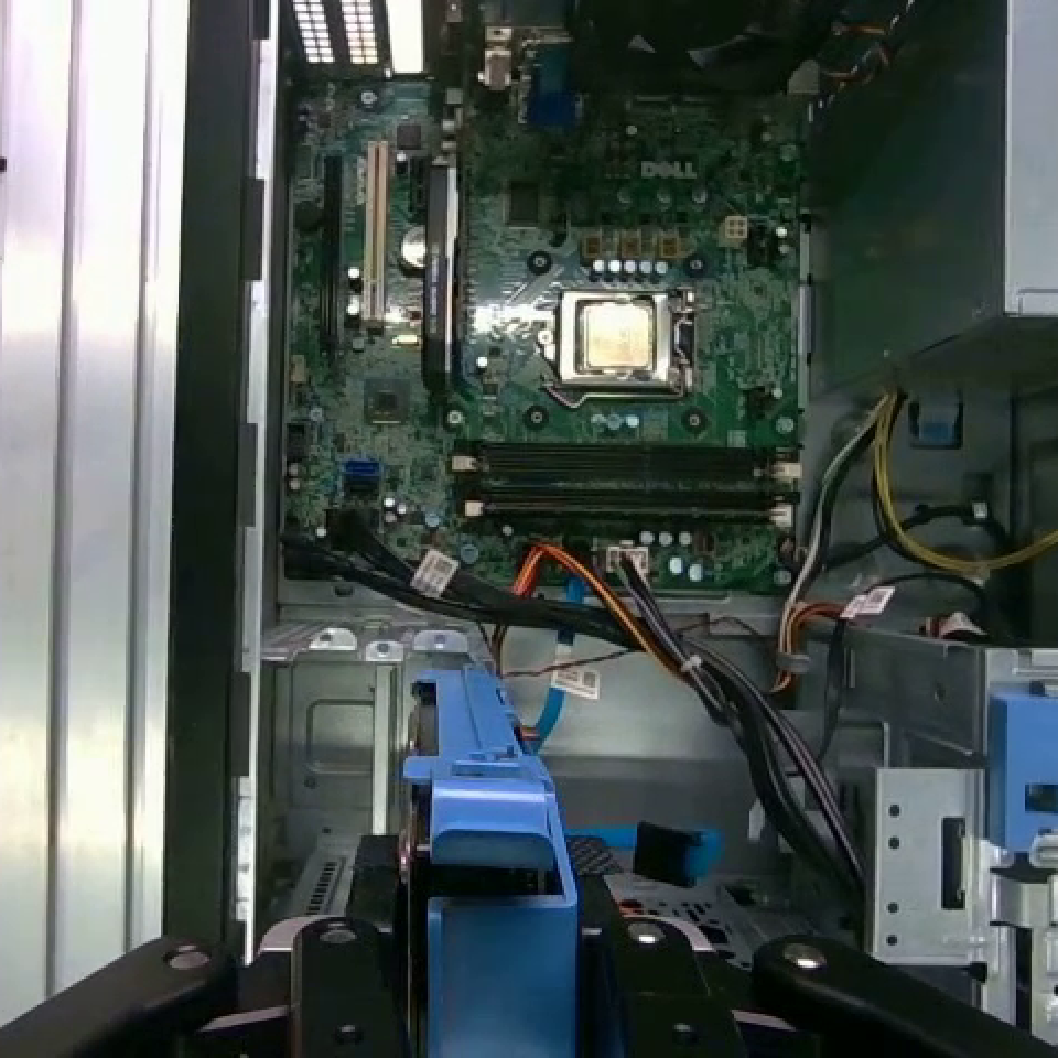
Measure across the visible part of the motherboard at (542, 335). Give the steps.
True size ≈ 24.6 cm
Edges: (289, 325), (798, 346)
Size in pixels = √((798 − 289)² + (346 − 325)²) = 509 px
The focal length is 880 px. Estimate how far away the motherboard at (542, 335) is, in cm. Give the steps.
Depth = focal length × true size ÷ size in pixels = 880 × 24.6 ÷ 509 = 42.5 cm
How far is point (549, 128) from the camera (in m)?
0.424
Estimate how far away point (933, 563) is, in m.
0.374
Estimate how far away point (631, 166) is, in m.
0.422
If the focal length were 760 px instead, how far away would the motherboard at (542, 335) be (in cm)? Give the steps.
Depth = focal length × true size ÷ size in pixels = 760 × 24.6 ÷ 509 = 36.7 cm
